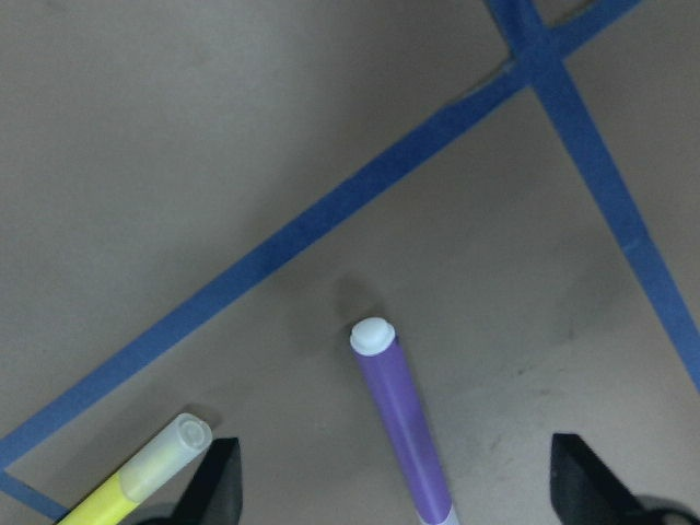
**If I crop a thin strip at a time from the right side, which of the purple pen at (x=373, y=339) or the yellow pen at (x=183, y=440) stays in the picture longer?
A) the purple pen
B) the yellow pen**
B

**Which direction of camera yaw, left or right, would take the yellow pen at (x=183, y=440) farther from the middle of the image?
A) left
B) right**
B

